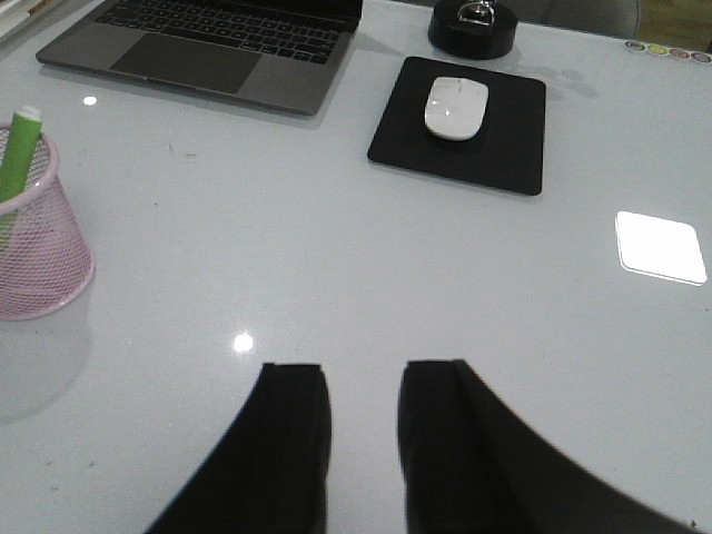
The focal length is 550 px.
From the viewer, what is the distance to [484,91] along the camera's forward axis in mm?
567

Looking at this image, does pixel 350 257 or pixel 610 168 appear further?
pixel 610 168

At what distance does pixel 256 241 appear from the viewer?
1.426 feet

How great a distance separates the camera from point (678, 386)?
0.374 meters

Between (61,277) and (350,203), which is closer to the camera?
(61,277)

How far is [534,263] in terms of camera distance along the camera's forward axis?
17.41 inches

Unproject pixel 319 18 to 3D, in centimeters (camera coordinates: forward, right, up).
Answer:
(67.9, -4.0, 29.1)

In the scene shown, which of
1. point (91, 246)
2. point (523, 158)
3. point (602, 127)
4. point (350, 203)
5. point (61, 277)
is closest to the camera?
point (61, 277)

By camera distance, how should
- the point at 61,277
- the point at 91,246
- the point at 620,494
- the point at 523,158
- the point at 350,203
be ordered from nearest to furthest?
the point at 620,494 → the point at 61,277 → the point at 91,246 → the point at 350,203 → the point at 523,158

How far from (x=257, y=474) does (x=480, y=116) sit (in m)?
0.511

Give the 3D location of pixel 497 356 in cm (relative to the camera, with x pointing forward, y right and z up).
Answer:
(37.9, 10.0, -7.1)

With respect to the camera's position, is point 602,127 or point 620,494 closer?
point 620,494

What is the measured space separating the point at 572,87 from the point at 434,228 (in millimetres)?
302

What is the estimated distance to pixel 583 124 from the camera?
582mm

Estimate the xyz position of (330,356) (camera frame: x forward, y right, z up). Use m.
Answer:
(0.370, -0.014, -0.069)

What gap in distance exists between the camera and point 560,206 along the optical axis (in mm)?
491

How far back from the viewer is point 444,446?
8.3cm

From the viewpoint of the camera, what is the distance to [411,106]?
57.8cm

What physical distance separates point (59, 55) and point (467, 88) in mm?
428

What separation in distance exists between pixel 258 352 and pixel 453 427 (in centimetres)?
29.4

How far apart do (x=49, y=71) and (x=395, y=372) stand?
483 mm

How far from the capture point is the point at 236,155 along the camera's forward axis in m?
0.505

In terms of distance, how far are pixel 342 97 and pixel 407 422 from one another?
20.77 inches
